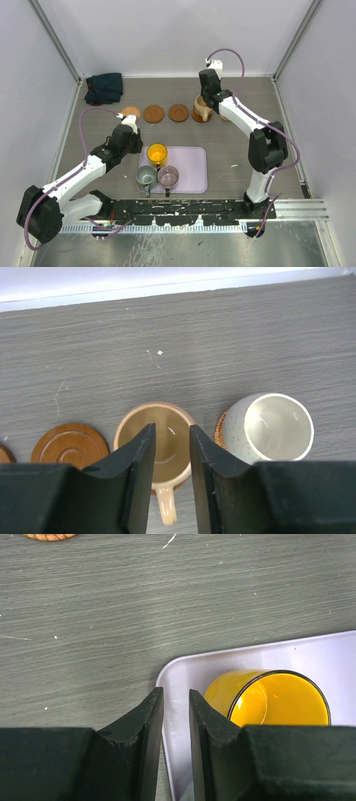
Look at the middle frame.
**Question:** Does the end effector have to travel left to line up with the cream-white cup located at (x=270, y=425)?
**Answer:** No

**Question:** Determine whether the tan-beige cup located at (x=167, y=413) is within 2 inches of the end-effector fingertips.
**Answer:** No

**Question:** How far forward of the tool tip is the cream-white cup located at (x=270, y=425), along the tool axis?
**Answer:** In the pointing direction, the distance still to close between the jaws and the cream-white cup located at (x=270, y=425) is 92 millimetres.

